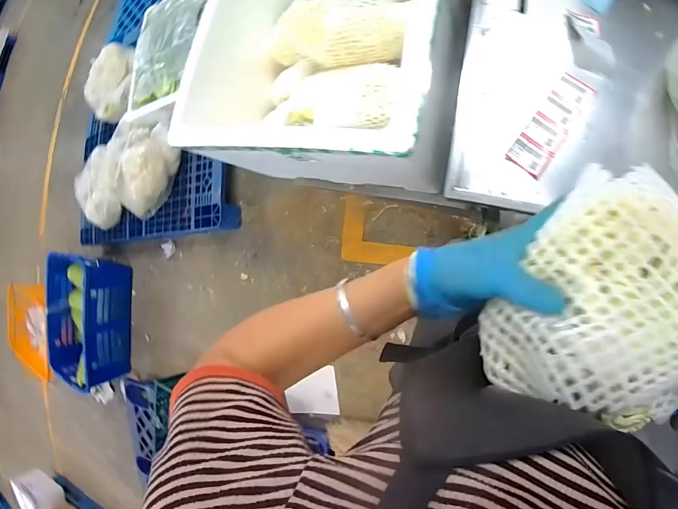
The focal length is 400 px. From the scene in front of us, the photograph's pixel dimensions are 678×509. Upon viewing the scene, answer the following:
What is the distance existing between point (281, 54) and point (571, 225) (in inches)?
29.50

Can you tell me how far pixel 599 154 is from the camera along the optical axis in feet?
1.92

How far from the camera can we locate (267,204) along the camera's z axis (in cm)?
170.5

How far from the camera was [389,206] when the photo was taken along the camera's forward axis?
1.50 m

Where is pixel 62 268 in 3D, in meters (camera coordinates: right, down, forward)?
(-1.478, 0.044, 1.752)

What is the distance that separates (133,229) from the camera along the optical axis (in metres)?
1.75

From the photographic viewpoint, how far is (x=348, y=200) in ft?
5.33

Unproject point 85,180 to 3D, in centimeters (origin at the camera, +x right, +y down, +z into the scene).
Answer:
(-120.7, -35.3, 158.9)

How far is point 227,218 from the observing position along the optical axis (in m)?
1.65

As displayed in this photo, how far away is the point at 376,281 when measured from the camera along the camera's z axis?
0.34 metres

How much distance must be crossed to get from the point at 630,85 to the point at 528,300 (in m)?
0.67

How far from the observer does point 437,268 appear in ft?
1.05

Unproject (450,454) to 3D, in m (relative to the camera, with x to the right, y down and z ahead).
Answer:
(0.057, 0.108, 0.192)

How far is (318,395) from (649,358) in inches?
56.84

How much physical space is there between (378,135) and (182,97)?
0.38 m

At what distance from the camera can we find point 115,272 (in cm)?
185.8

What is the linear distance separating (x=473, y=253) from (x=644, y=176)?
161mm

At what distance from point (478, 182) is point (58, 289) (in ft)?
7.14
